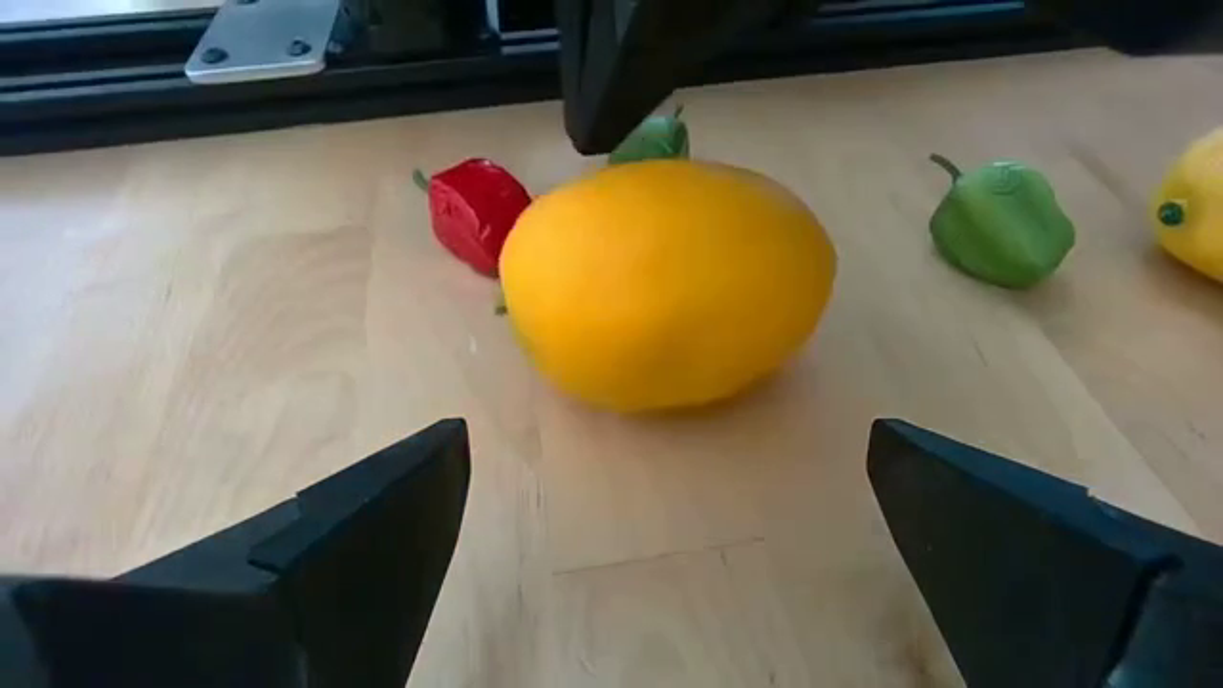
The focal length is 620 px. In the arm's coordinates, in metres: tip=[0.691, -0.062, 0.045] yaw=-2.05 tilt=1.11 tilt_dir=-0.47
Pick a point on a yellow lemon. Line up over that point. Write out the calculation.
Yellow lemon: pixel (669, 258)
Where the gripper would land: (669, 531)
Gap right in the image ≈ 0.000 m
Gap up in the image ≈ 0.027 m
Image right, in the arm's axes = (cos(yaw), sin(yaw)) = (cos(-2.05), sin(-2.05)) = (-0.461, -0.887)
Image up, in the arm's axes = (-sin(yaw), cos(yaw)) = (0.887, -0.461)
Move = gap right × image right + gap up × image up = 0.000 × (-0.461, -0.887) + 0.027 × (0.887, -0.461) = (0.024, -0.012) m
Goal = tip + move = (0.691, -0.062) + (0.024, -0.012) = (0.715, -0.074) m
Length of the move = √(0.024² + (-0.012)²) = 0.027 m
Lined up before the move (within 0.02 m)? 0.027 ≥ 0.02, so no
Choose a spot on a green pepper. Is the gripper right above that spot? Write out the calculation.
Green pepper: pixel (1000, 222)
Where the gripper would land: (669, 531)
Gap right in the image ≈ 0.093 m
Gap up in the image ≈ 0.077 m
Image right, in the arm's axes = (cos(yaw), sin(yaw)) = (cos(-2.05), sin(-2.05)) = (-0.461, -0.887)
Image up, in the arm's axes = (-sin(yaw), cos(yaw)) = (0.887, -0.461)
Move = gap right × image right + gap up × image up = 0.093 × (-0.461, -0.887) + 0.077 × (0.887, -0.461) = (0.025, -0.118) m
Goal = tip + move = (0.691, -0.062) + (0.025, -0.118) = (0.716, -0.180) m
Length of the move = √(0.025² + (-0.118)²) = 0.121 m
Lined up (within 0.02 m)? 0.121 ≥ 0.02, so no
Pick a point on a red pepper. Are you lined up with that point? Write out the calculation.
Red pepper: pixel (478, 193)
Where the gripper would land: (669, 531)
Gap right in the image ≈ -0.048 m
Gap up in the image ≈ 0.086 m
Image right, in the arm's axes = (cos(yaw), sin(yaw)) = (cos(-2.05), sin(-2.05)) = (-0.461, -0.887)
Image up, in the arm's axes = (-sin(yaw), cos(yaw)) = (0.887, -0.461)
Move = gap right × image right + gap up × image up = -0.048 × (-0.461, -0.887) + 0.086 × (0.887, -0.461) = (0.098, 0.003) m
Goal = tip + move = (0.691, -0.062) + (0.098, 0.003) = (0.789, -0.059) m
Length of the move = √(0.098² + 0.003²) = 0.098 m
Lined up (within 0.02 m)? 0.098 ≥ 0.02, so no
